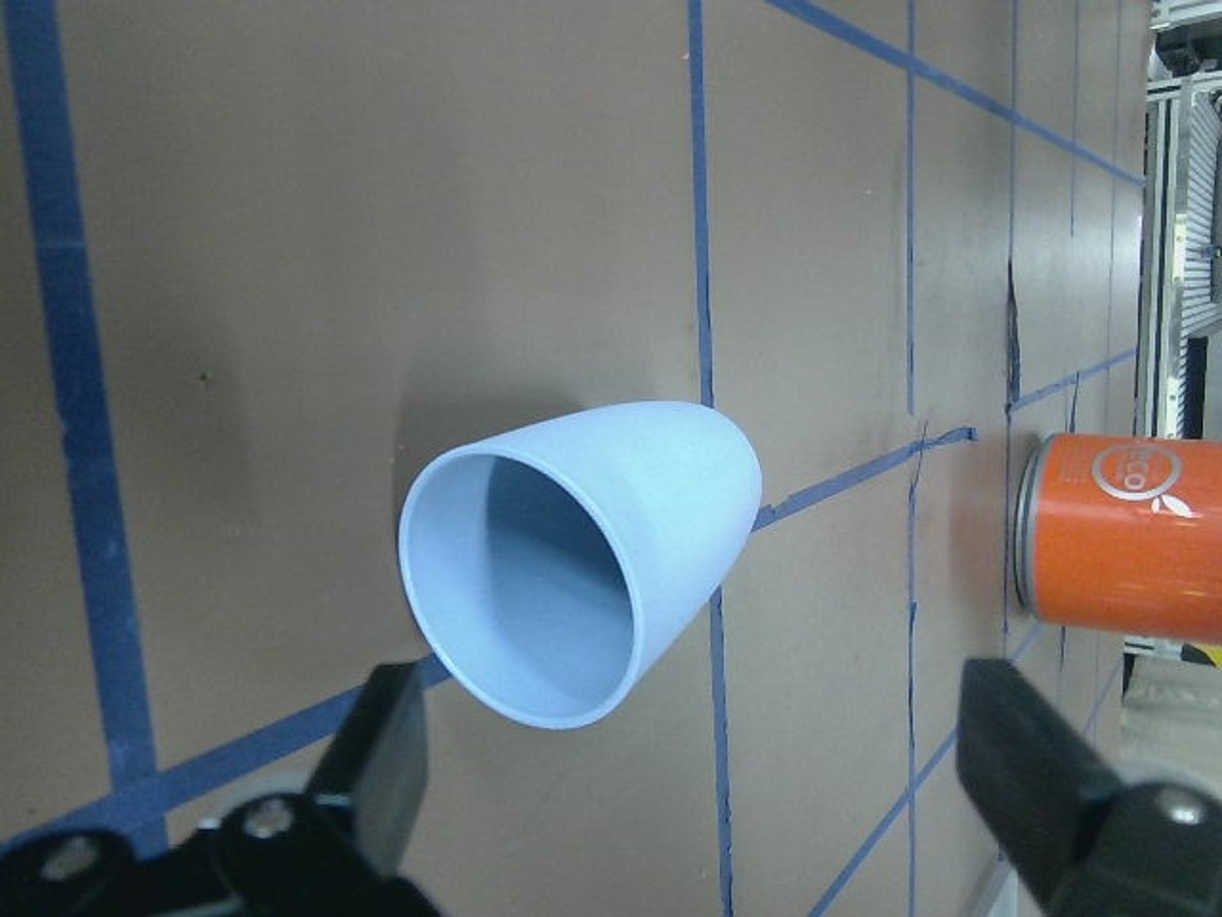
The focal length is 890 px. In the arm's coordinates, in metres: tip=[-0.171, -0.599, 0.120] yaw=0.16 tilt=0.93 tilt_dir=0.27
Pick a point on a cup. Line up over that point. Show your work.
Cup: pixel (554, 587)
Where the gripper would land: (322, 579)
Gap right in the picture ≈ 0.072 m
Gap up in the picture ≈ -0.017 m
Picture right, in the arm's axes = (cos(yaw), sin(yaw)) = (cos(0.16), sin(0.16)) = (0.987, 0.159)
Picture up, in the arm's axes = (-sin(yaw), cos(yaw)) = (-0.159, 0.987)
Move = gap right × picture right + gap up × picture up = 0.072 × (0.987, 0.159) + (-0.017) × (-0.159, 0.987) = (0.074, -0.005) m
Target = tip + move = (-0.171, -0.599) + (0.074, -0.005) = (-0.097, -0.604) m
Distance to move = √(0.074² + (-0.005)²) = 0.074 m
Lined up before the move (within 0.02 m)? 0.074 ≥ 0.02, so no
